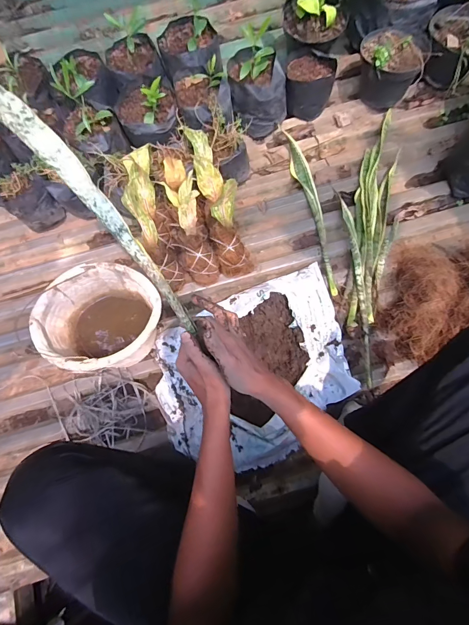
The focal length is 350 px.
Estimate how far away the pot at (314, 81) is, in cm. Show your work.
Edge pixels: (307, 49), (307, 122)
Real size: about 20.4 cm
Size in the image = 122 - 49 = 73 px
Distance = focal length * real size / size in the image = 350 * 20.4 / 73 = 97.8 cm
